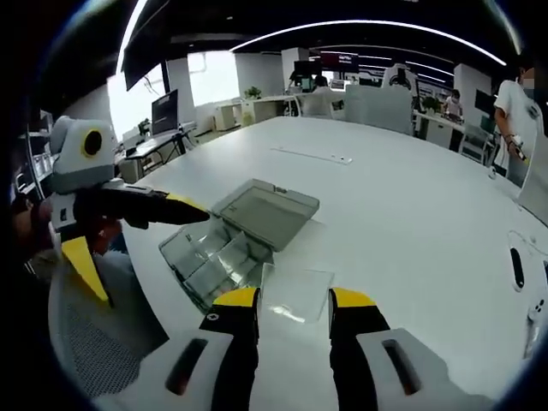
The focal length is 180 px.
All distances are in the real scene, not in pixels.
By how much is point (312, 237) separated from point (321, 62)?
3.12 meters

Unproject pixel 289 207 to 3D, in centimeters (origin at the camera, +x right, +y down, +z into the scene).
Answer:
(0.1, -0.2, 31.0)

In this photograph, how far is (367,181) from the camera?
42.9cm

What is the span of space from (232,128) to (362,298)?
4965 millimetres

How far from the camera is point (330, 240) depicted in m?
0.29

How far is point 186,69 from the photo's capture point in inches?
119.14

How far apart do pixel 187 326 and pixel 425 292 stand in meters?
0.34

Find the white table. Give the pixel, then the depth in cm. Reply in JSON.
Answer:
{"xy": [403, 197], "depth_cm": 36.3}

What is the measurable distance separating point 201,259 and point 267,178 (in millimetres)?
275

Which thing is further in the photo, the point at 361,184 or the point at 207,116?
the point at 207,116

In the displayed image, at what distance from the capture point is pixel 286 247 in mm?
285

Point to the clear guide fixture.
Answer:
[295, 294]

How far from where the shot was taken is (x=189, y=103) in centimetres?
357.0

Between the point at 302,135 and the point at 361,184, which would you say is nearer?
the point at 361,184

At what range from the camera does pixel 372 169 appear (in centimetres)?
47.4

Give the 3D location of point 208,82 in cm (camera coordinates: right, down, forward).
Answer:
(-219.7, -343.9, 365.1)

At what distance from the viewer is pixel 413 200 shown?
0.35 m

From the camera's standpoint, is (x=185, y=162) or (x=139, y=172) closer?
(x=185, y=162)

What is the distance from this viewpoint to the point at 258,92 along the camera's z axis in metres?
3.90
